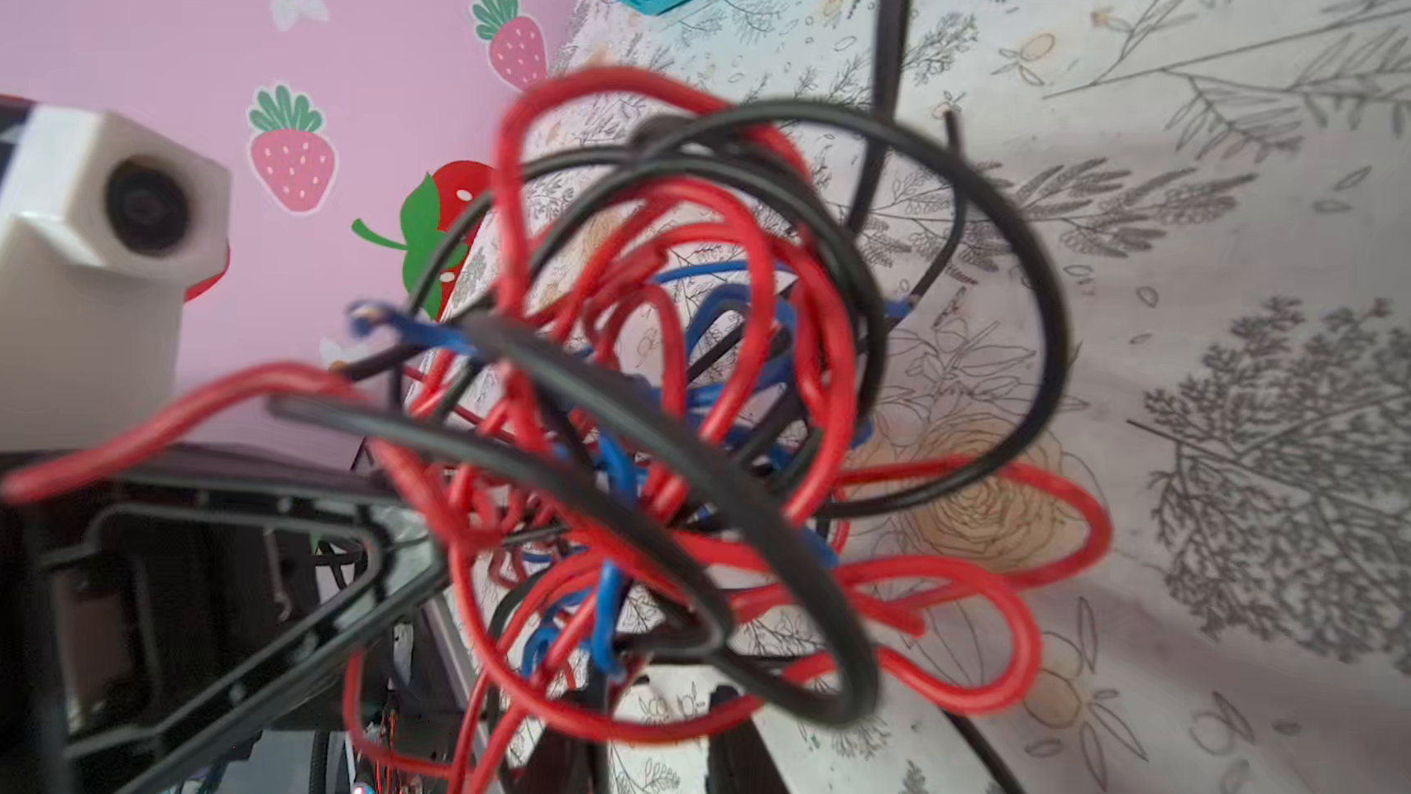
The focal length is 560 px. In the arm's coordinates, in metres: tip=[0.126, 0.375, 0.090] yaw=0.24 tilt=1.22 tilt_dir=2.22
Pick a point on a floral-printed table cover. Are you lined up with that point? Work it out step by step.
Floral-printed table cover: at (1197, 83)
Where the gripper would land, going straight down: (875, 737)
Error right in the image ≈ 0.114 m
Error up in the image ≈ 0.121 m
Image right, in the arm's axes = (cos(yaw), sin(yaw)) = (cos(0.24), sin(0.24)) = (0.971, 0.238)
Image up, in the arm's axes = (-sin(yaw), cos(yaw)) = (-0.238, 0.971)
Move = error right * image right + error up * image up = 0.114 * (0.971, 0.238) + 0.121 * (-0.238, 0.971) = (0.082, 0.145) m
Target = tip + move = (0.126, 0.375) + (0.082, 0.145) = (0.208, 0.520) m
Length of the move = sqrt(0.082^2 + 0.145^2) = 0.167 m
Lined up (within 0.02 m)? 0.167 >= 0.02, so no
